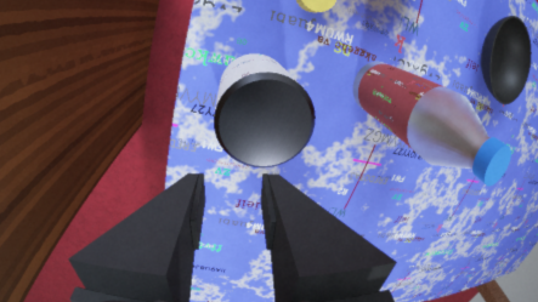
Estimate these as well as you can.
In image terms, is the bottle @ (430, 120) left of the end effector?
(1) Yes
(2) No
(2)

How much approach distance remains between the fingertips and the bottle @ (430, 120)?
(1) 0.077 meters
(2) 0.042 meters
(2)

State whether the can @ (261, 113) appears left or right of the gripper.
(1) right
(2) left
(1)

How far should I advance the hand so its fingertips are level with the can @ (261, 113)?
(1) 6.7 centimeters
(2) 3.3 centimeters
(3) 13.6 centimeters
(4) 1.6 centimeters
(1)

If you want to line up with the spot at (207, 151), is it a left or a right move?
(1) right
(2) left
(2)

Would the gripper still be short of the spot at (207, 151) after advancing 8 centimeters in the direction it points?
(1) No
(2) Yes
(2)

